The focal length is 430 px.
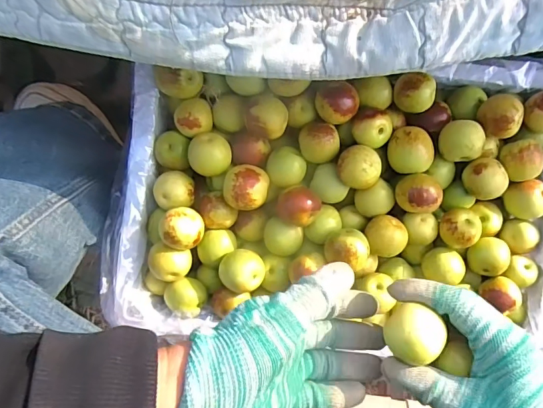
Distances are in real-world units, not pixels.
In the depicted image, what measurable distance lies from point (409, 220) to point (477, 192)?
6.6 cm

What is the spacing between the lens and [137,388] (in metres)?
0.196

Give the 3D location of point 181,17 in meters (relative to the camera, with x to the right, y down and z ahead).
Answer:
(-0.056, -0.116, 0.272)

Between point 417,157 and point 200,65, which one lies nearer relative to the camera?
point 200,65

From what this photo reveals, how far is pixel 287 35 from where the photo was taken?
0.933 feet

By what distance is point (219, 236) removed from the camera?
1.357 ft

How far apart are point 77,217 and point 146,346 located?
235mm

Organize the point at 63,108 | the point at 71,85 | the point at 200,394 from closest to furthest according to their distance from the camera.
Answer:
the point at 200,394, the point at 63,108, the point at 71,85

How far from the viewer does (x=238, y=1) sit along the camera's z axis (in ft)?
0.891

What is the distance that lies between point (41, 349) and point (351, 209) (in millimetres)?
292

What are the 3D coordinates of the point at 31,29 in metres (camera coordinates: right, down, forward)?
(-0.151, -0.109, 0.282)

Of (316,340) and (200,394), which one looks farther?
(316,340)

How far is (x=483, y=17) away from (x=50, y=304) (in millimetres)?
329

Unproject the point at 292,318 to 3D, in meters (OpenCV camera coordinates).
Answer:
(0.011, 0.061, 0.228)

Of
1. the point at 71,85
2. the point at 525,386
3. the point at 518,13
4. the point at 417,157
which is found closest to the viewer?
the point at 525,386

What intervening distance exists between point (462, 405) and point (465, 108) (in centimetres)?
26.9

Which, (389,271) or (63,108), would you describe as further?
(63,108)

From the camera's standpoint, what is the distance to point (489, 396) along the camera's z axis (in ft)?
0.774

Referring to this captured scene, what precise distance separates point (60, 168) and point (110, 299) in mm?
138

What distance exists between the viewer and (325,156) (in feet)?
1.296

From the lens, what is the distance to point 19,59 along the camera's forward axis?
0.607 m

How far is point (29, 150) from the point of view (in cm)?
41.3

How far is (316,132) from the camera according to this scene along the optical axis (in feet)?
1.273
